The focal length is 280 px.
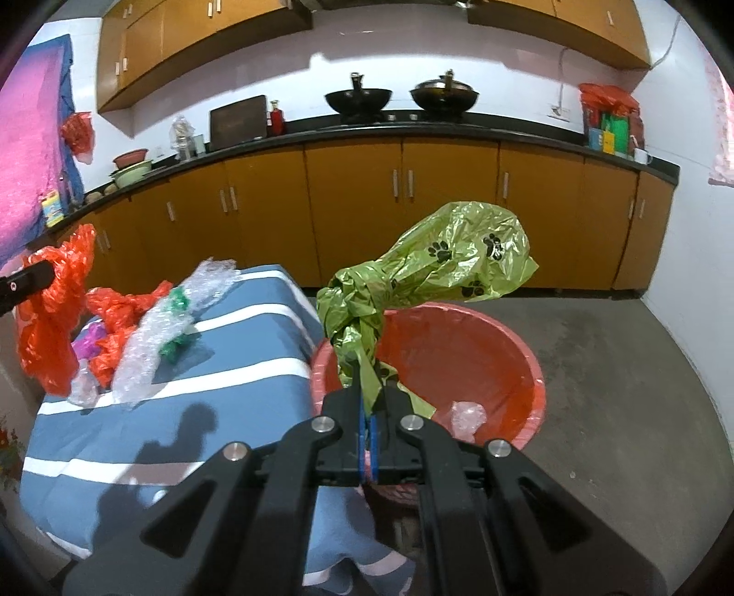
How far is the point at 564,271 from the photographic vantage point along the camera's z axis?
3.655 feet

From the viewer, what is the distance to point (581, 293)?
1.213 meters

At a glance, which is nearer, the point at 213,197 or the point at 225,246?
the point at 213,197

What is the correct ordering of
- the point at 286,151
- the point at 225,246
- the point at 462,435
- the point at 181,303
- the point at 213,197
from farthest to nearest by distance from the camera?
1. the point at 225,246
2. the point at 213,197
3. the point at 286,151
4. the point at 462,435
5. the point at 181,303

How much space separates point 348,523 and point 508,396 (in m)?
0.268

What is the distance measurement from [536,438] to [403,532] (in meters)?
0.490

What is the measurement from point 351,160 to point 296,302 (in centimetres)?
71.0

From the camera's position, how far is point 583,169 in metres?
0.832

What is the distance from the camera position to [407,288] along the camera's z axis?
0.470 feet

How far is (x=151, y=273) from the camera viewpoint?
54.85 inches

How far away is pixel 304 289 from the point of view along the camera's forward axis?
4.543ft

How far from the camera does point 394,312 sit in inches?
16.57

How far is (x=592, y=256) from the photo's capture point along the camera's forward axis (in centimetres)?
103.6

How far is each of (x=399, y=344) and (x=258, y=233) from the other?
1.002 m

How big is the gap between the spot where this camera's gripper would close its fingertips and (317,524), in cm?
16.3

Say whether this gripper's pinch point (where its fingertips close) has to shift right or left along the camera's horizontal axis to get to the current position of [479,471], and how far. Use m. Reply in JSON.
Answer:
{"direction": "right", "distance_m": 0.031}

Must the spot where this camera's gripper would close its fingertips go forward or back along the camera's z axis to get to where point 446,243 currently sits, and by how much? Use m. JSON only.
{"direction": "forward", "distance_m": 0.020}

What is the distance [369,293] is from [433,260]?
4.0 cm

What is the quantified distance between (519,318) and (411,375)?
0.897m

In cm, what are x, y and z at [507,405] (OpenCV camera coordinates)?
(19.4, 14.5, 33.0)

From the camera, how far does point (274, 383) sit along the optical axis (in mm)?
311

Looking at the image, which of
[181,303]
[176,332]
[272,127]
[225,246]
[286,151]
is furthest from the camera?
[272,127]

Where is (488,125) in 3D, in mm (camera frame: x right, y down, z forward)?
(690, -977, 1253)

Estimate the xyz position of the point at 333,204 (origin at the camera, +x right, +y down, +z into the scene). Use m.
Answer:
(-0.131, -0.384, 1.096)

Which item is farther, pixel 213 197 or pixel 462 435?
pixel 213 197

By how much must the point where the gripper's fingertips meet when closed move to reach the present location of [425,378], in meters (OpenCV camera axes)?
(0.106, 0.105, 0.348)

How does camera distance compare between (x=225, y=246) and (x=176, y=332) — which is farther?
(x=225, y=246)
